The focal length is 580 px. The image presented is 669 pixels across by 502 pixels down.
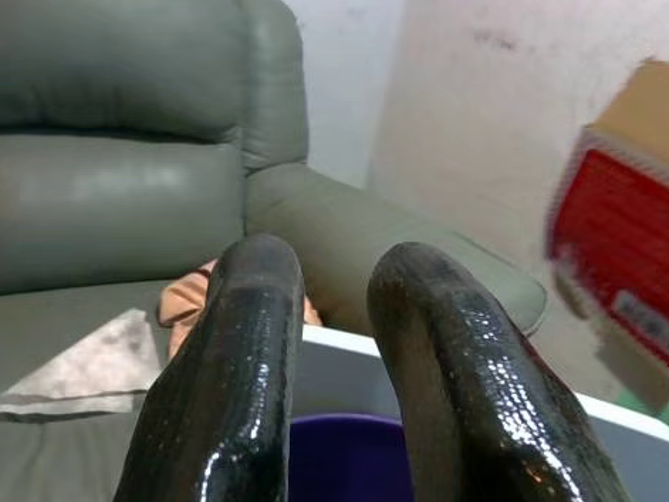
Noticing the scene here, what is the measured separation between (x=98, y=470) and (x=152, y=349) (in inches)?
8.75

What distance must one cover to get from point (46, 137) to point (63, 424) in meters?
0.484

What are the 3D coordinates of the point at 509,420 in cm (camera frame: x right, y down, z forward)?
(1.8, 1.7, 6.0)

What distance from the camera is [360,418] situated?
45.6 centimetres

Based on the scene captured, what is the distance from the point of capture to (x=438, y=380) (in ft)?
0.228

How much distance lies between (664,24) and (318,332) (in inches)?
33.80

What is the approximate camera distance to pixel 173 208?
946mm

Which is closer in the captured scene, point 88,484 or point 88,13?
point 88,484

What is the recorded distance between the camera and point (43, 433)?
59.9 cm

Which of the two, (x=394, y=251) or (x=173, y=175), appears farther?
(x=173, y=175)

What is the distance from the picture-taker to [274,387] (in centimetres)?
6.4

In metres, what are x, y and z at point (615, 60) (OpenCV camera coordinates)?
(0.499, -0.338, 1.031)

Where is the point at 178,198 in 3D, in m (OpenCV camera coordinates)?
(-0.262, -0.088, 0.953)

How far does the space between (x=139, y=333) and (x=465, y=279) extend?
76.6 cm

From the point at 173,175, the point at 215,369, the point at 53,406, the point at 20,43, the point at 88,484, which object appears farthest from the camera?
the point at 173,175

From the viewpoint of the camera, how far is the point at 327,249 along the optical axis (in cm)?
88.8

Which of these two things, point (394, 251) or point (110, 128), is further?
point (110, 128)

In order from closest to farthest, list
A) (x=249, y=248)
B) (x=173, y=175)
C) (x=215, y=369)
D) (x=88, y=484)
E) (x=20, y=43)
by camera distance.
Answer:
1. (x=215, y=369)
2. (x=249, y=248)
3. (x=88, y=484)
4. (x=20, y=43)
5. (x=173, y=175)

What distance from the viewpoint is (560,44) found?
1.119 m

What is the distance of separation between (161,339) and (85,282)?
20.3cm

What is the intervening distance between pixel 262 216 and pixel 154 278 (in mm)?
216

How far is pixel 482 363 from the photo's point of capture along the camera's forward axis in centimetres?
6.5

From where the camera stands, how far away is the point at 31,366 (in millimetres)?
702
